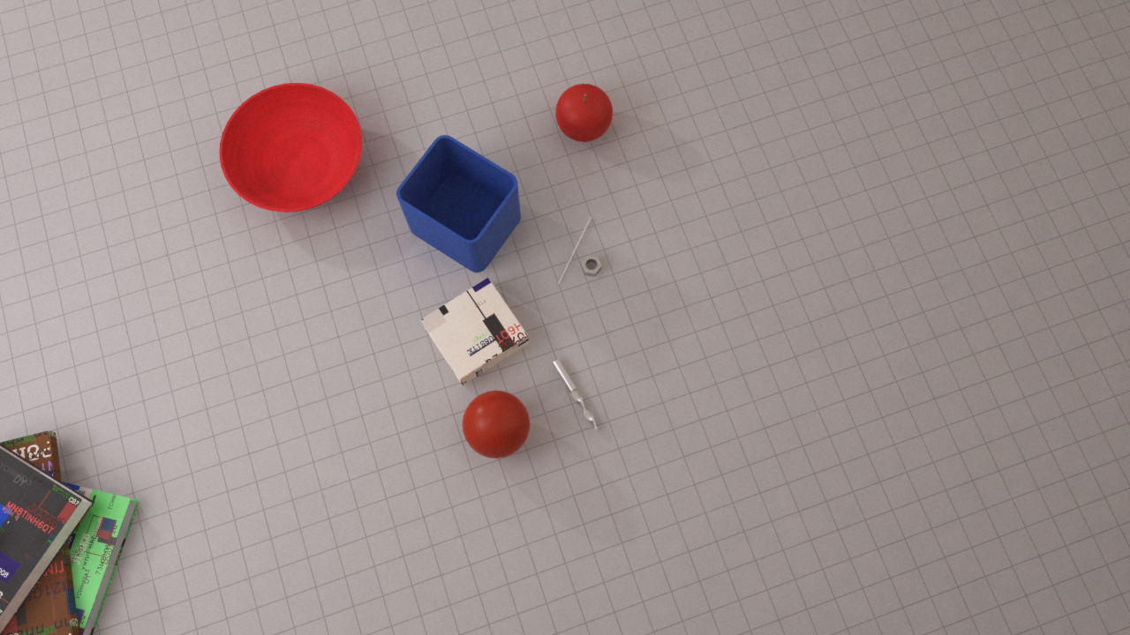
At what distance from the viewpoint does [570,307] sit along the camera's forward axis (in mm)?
1023

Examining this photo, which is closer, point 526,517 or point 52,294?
point 526,517

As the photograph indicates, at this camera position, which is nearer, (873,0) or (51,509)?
(51,509)

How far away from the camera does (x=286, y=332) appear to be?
1.013 metres

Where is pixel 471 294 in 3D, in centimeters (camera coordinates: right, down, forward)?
(-9.6, -2.4, 99.6)

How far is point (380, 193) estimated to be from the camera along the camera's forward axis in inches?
41.67

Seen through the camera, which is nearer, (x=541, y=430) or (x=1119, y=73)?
(x=541, y=430)

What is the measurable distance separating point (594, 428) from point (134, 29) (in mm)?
701

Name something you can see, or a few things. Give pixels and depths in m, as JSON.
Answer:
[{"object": "nut", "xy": [594, 261], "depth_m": 1.032}]

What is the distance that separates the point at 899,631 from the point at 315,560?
1.873 ft

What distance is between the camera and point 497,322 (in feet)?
3.239

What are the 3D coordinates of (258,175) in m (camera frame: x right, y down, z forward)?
(-0.334, -0.154, 1.053)

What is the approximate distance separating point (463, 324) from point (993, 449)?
0.554 meters

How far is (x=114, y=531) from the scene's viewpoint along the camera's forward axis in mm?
935

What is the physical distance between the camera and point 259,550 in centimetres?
95.1

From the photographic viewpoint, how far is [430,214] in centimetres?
104.8

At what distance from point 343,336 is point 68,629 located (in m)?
0.372

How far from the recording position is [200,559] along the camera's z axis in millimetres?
948
